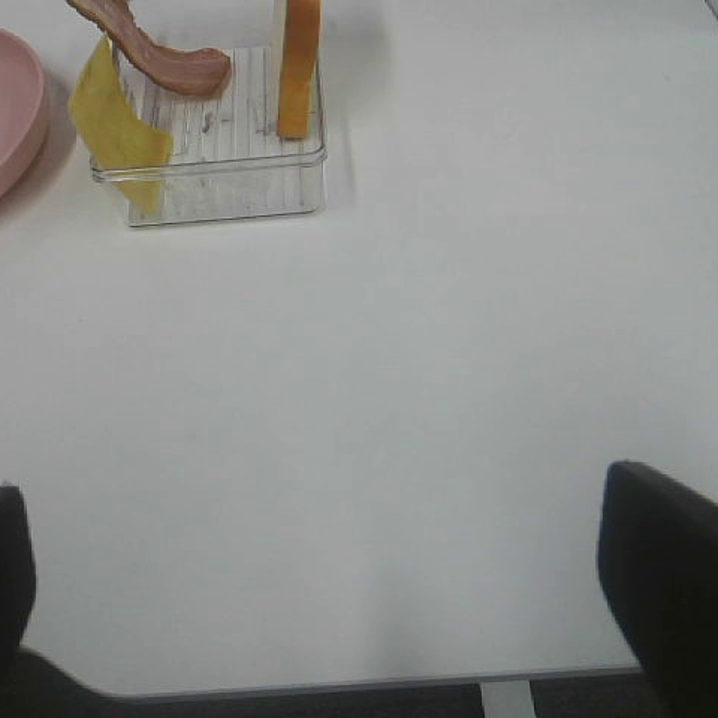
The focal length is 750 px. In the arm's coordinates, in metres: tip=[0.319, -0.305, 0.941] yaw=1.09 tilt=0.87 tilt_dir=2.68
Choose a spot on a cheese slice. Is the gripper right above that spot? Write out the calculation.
Cheese slice: pixel (295, 45)
Going straight down, the gripper lands at: (300, 658)
Offset right in the picture: about -0.001 m
Offset up in the picture: about 0.321 m
Picture right, in the arm's axes = (cos(yaw), sin(yaw)) = (cos(1.09), sin(1.09)) = (0.462, 0.887)
Picture up, in the arm's axes = (-sin(yaw), cos(yaw)) = (-0.887, 0.462)
Move = offset right * picture right + offset up * picture up = -0.001 * (0.462, 0.887) + 0.321 * (-0.887, 0.462) = (-0.285, 0.147) m
Target = tip + move = (0.319, -0.305) + (-0.285, 0.147) = (0.034, -0.158) m
Length of the move = sqrt((-0.285)^2 + 0.147^2) = 0.321 m
Lined up (within 0.02 m)? 0.321 >= 0.02, so no
